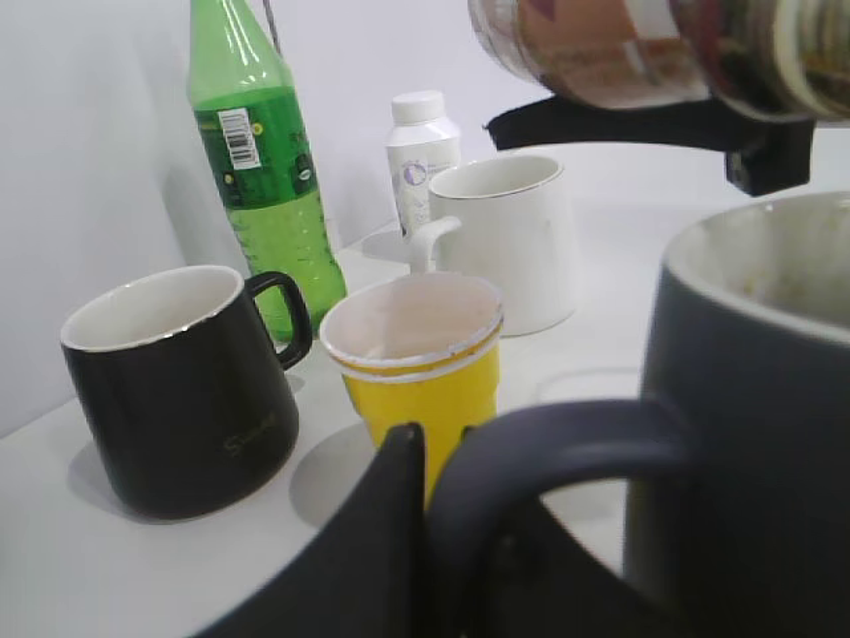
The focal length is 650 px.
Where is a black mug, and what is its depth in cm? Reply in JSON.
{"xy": [179, 384], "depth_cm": 27.4}
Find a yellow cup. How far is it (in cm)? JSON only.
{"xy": [415, 359], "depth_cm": 23.0}
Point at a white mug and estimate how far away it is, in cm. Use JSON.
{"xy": [505, 239], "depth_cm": 37.4}
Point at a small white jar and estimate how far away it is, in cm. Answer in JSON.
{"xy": [423, 146], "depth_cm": 49.5}
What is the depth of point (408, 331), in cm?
28.9
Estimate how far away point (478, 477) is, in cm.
7.4
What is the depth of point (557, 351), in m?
0.371
